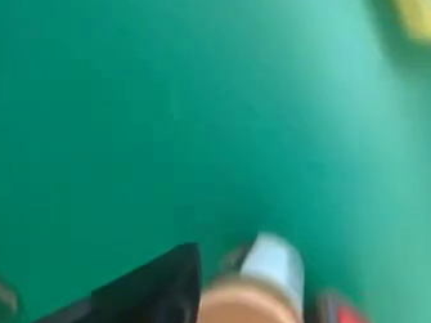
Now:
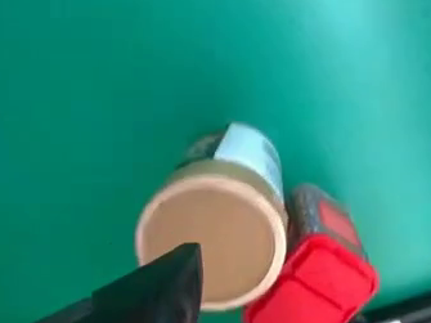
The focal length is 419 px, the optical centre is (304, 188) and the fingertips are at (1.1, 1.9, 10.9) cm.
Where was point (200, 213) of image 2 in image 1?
out of view
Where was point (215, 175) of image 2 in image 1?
[241, 288]
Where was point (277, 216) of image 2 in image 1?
out of view
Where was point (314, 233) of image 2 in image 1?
out of view
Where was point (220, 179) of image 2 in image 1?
[245, 292]
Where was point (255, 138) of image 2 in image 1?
[279, 248]
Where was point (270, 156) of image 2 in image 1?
[294, 266]
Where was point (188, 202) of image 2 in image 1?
[218, 314]
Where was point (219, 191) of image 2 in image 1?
[244, 303]
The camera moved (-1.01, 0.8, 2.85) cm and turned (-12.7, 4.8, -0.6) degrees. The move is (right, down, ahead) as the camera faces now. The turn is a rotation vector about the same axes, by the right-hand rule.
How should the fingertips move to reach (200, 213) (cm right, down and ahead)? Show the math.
Same point in image 1: out of view, so can't triangulate
Depth by eye ≈ 15.7 cm
Right of the camera = (x − centre x) × depth ÷ focal length = (200 − 304) × 15.7 ÷ 419 = -3.9 cm
Down from the camera = (y − centre y) × depth ÷ focal length = (213 − 188) × 15.7 ÷ 419 = 0.9 cm
Offset = (right, down, depth) − fingertips = (-3.9, 0.9, 15.7) − (1.1, 1.9, 10.9) = (-5.0, -1.0, 4.8) cm
Between the fingers? no
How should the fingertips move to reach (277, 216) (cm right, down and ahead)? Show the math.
Same point in image 1: out of view, so can't triangulate
Depth by eye ≈ 16.1 cm
Right of the camera = (x − centre x) × depth ÷ focal length = (277 − 304) × 16.1 ÷ 419 = -1.0 cm
Down from the camera = (y − centre y) × depth ÷ focal length = (216 − 188) × 16.1 ÷ 419 = 1.1 cm
Offset = (right, down, depth) − fingertips = (-1.0, 1.1, 16.1) − (1.1, 1.9, 10.9) = (-2.1, -0.8, 5.2) cm
Between the fingers? no
